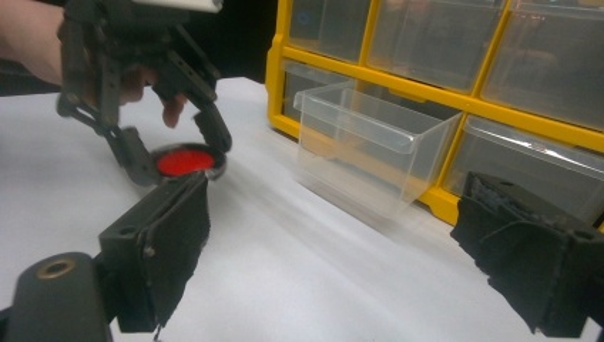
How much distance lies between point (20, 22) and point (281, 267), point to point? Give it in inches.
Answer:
11 inches
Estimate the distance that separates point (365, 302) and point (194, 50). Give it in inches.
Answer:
9 inches
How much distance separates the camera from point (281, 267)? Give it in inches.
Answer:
9 inches
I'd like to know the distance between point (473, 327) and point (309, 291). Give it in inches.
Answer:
4 inches
